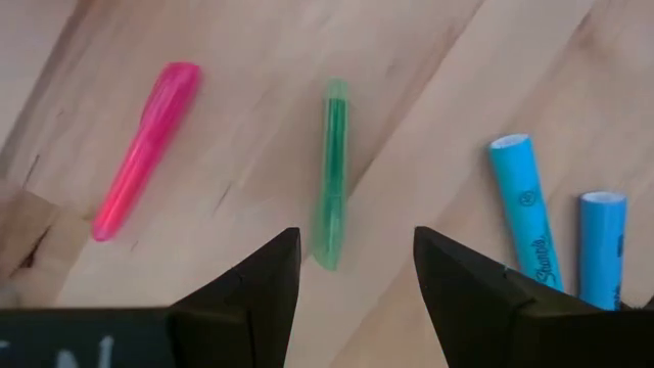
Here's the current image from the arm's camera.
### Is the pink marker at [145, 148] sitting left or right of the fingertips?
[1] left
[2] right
[1] left

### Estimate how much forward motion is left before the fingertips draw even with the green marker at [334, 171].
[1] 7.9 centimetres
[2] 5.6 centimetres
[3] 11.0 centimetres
[2] 5.6 centimetres

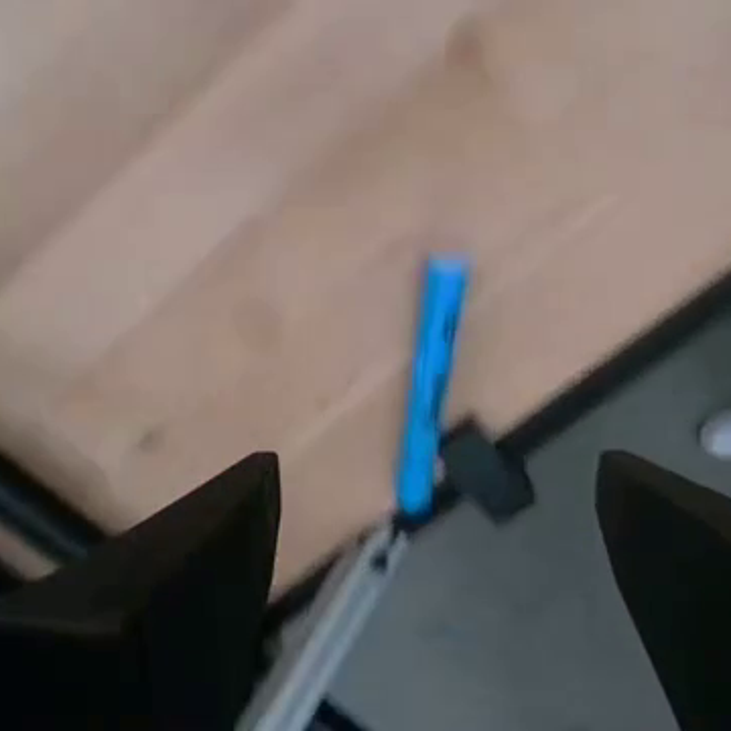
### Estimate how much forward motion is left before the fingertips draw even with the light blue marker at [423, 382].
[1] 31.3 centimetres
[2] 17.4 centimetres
[2] 17.4 centimetres

